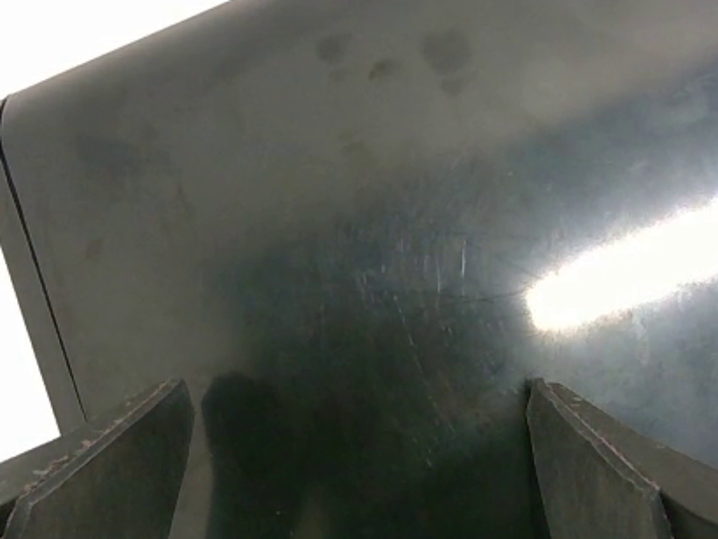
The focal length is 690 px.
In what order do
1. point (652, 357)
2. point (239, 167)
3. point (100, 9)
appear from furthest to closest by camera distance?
point (100, 9) → point (239, 167) → point (652, 357)

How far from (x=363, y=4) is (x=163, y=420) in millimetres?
106

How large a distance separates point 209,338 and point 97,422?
0.157 feet

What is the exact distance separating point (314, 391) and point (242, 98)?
72 millimetres

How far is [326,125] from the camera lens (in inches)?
6.49

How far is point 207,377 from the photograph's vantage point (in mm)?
162

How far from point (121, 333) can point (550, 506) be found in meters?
0.11

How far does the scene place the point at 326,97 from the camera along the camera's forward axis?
0.544 feet

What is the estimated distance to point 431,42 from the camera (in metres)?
0.16

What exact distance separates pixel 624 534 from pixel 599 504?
1.1 centimetres

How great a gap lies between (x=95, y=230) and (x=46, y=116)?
0.03 meters

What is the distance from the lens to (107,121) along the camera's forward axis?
6.90 inches

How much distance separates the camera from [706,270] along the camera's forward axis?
0.15 m

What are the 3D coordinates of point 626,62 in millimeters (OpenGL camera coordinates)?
(61, 47, -156)

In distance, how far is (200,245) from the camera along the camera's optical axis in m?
0.17

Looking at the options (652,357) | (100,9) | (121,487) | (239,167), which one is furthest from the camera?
(100,9)

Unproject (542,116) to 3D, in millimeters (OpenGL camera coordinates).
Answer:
(42, 35, -157)

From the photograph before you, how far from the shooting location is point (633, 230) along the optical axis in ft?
0.49

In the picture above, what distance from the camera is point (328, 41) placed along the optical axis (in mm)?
168

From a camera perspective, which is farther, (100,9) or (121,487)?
(100,9)

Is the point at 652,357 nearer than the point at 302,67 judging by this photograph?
Yes

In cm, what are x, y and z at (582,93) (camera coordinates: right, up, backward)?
(5.1, 4.0, -15.6)
